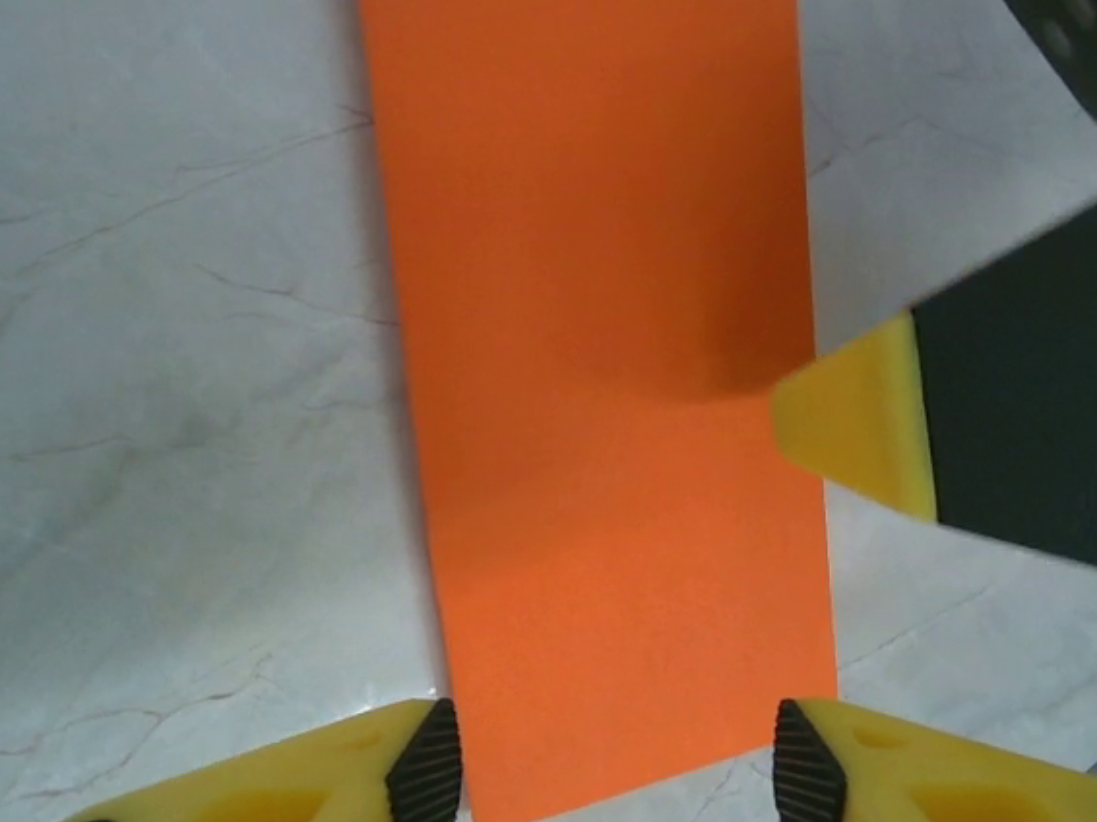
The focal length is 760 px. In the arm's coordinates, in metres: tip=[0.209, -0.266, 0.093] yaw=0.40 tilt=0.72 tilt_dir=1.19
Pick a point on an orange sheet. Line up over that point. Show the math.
Orange sheet: pixel (592, 142)
Where the gripper would land: (419, 630)
Error right in the picture ≈ 0.032 m
Error up in the picture ≈ 0.104 m
Picture right, in the arm's axes = (cos(yaw), sin(yaw)) = (cos(0.40), sin(0.40)) = (0.921, 0.389)
Picture up, in the arm's axes = (-sin(yaw), cos(yaw)) = (-0.389, 0.921)
Move = error right * picture right + error up * picture up = 0.032 * (0.921, 0.389) + 0.104 * (-0.389, 0.921) = (-0.011, 0.108) m
Goal = tip + move = (0.209, -0.266) + (-0.011, 0.108) = (0.198, -0.158) m
Length of the move = sqrt((-0.011)^2 + 0.108^2) = 0.109 m
Lined up already (within 0.02 m)? 0.109 >= 0.02, so no
